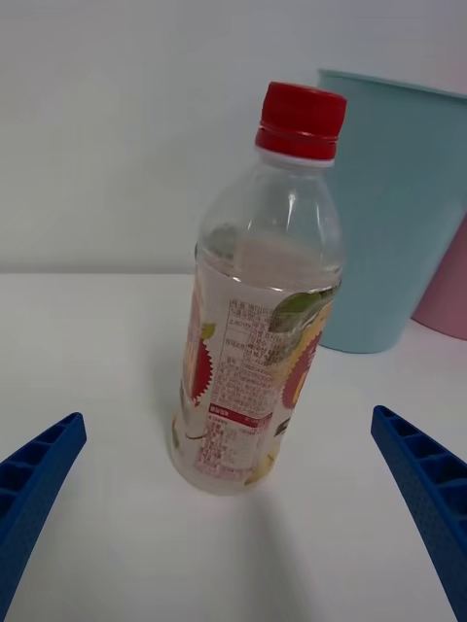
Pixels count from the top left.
Q1. Measure the width of the bottle at 259,322 from the image. Use cm.
A1. 6.2

Q2. what depth is the bottle at 259,322 at
Use cm.
A2. 15.8

